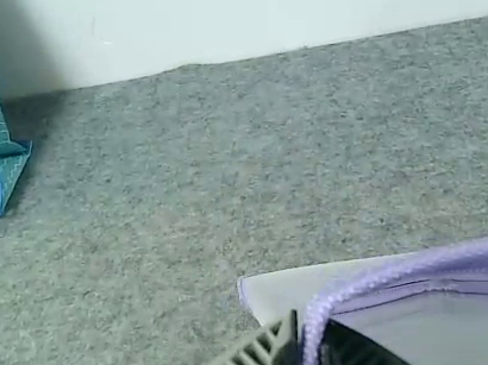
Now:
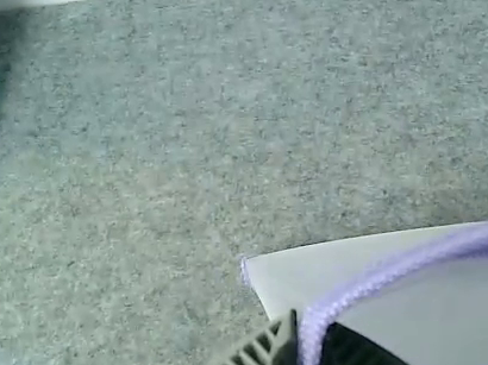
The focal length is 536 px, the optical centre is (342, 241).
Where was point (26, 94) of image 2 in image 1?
[59, 155]
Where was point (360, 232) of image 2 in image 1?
[359, 255]
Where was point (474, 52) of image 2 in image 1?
[459, 105]
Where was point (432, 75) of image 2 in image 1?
[422, 124]
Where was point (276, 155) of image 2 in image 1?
[281, 194]
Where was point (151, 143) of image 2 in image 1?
[168, 189]
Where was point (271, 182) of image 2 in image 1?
[276, 217]
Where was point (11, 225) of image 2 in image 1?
[34, 262]
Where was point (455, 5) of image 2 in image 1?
[440, 70]
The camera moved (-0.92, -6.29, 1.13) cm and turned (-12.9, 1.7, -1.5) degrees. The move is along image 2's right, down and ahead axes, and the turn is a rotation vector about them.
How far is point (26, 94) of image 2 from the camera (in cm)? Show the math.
Match in image 1: (59, 155)
Lens distortion: small
With the camera's turn undone = (59, 155) rotated by (12.9, -1.7, 1.5) degrees = (22, 13)
Shift in y = 13 - 94 = -81 px
Pixels from centre = 13 - 241 = -228 px
Depth = (focal length × move down - pixels from centre × move ahead) / shift = (536 × (-6.29) - (-228) × 1.13) / (-81) = (-3371.44 - (-257.64)) / (-81) = -3113.8 / (-81) = 38.4 cm
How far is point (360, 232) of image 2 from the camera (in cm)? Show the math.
Match in image 1: (359, 255)
Lens distortion: small
With the camera's turn undone = (359, 255) rotated by (12.9, -1.7, 1.5) degrees = (344, 133)
Shift in y = 133 - 232 = -99 px
Pixels from centre = 133 - 241 = -108 px
Depth = (focal length × move down - pixels from centre × move ahead) / shift = (536 × (-6.29) - (-108) × 1.13) / (-99) = (-3371.44 - (-122.04)) / (-99) = -3249.4 / (-99) = 32.8 cm
